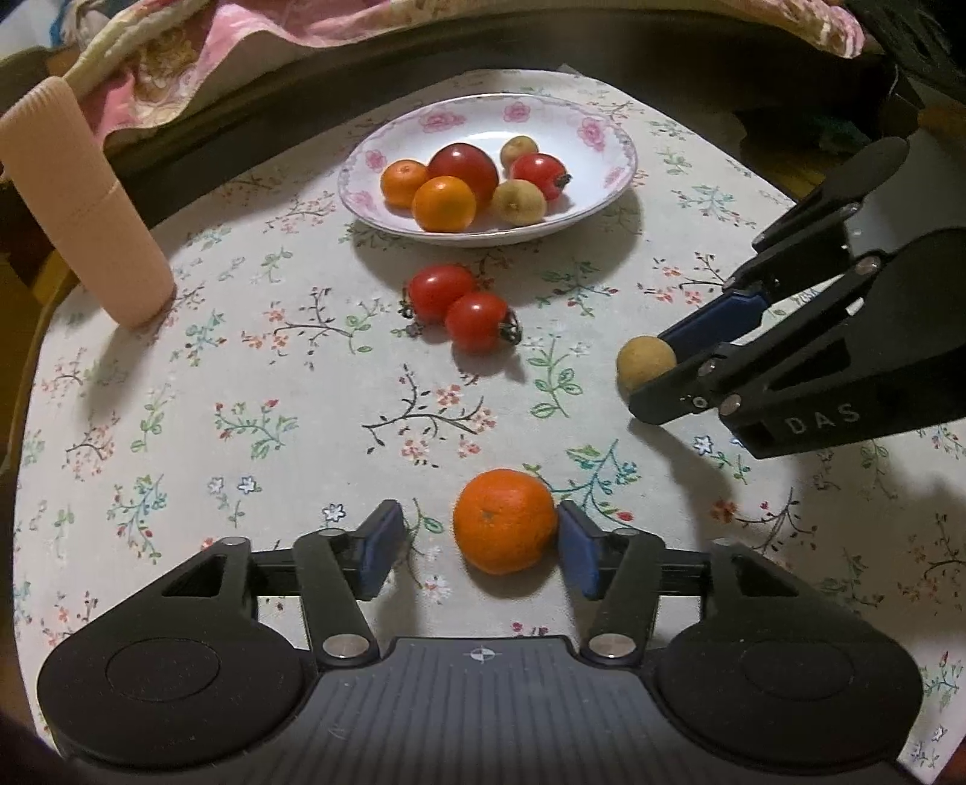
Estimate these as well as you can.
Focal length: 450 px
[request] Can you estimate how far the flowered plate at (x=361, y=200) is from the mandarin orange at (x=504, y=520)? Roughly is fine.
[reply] Straight line: 21 cm.
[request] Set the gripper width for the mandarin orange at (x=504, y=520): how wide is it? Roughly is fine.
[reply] About 3 cm, judging by the image.
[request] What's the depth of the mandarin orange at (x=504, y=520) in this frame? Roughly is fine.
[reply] I'd say 14 cm.
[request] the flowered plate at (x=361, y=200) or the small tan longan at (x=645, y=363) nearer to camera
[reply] The closer one is the small tan longan.
